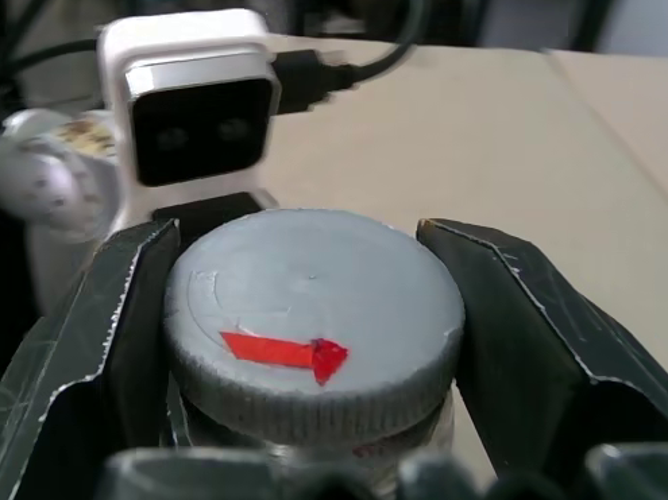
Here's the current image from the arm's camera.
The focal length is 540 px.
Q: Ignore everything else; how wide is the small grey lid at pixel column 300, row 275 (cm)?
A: 4.3
